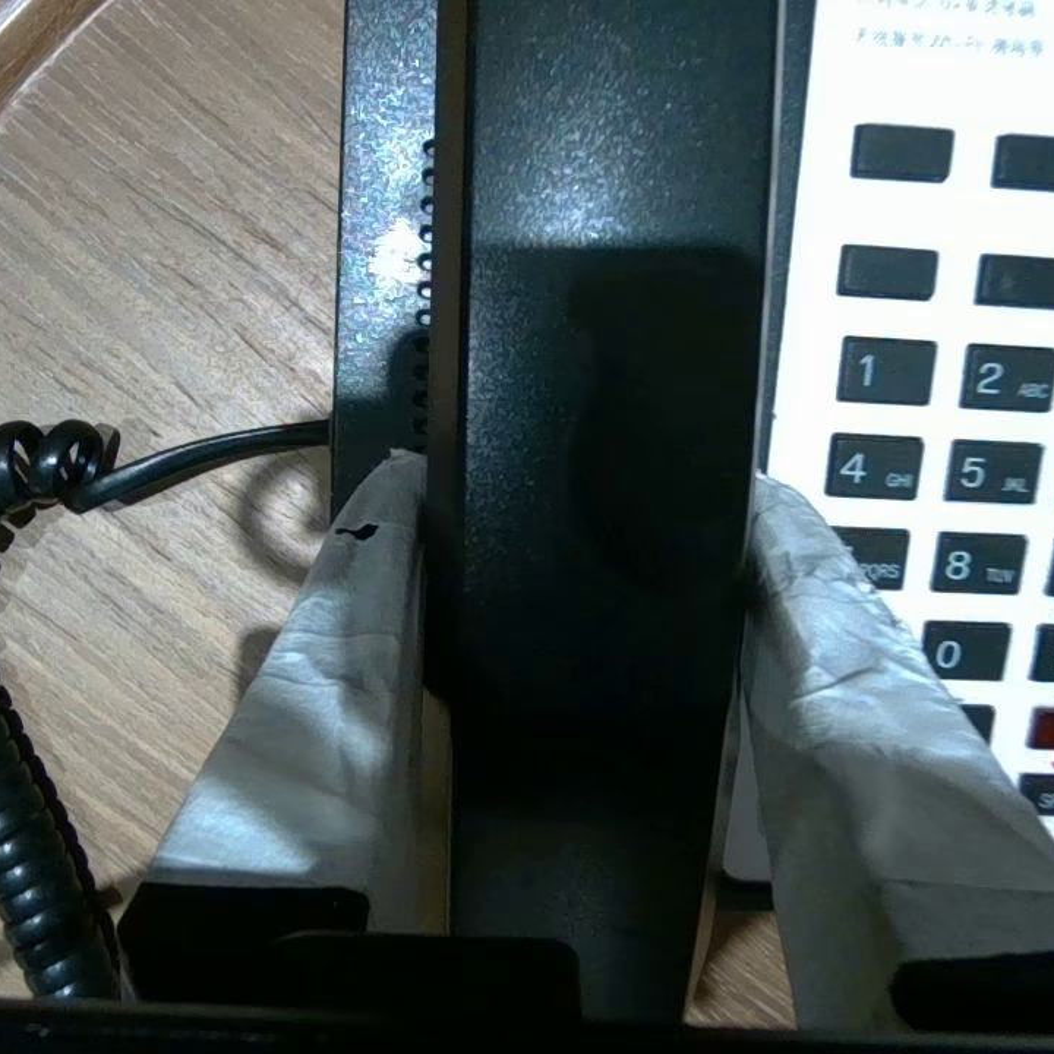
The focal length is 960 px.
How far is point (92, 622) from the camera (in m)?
0.194
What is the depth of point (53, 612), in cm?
19.2
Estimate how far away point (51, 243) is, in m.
0.189
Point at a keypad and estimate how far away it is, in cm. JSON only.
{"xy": [886, 371], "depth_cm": 15.2}
